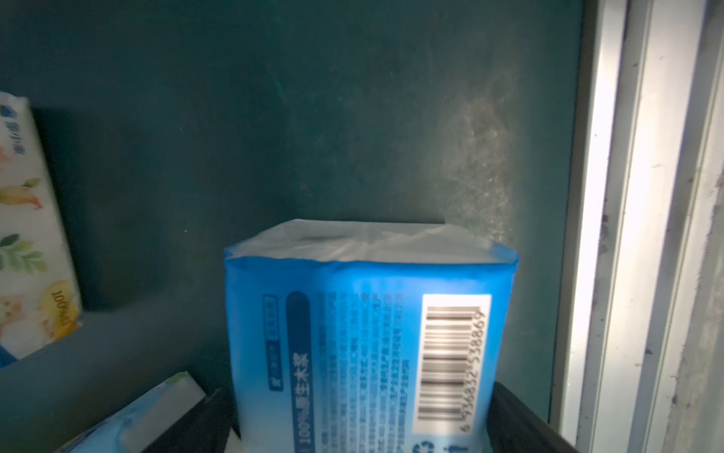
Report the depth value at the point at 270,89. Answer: Roughly 134 mm
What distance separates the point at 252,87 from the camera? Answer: Roughly 134 mm
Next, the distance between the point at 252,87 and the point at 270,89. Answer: Roughly 10 mm
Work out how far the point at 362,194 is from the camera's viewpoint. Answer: Roughly 141 mm
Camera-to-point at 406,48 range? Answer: Roughly 123 mm
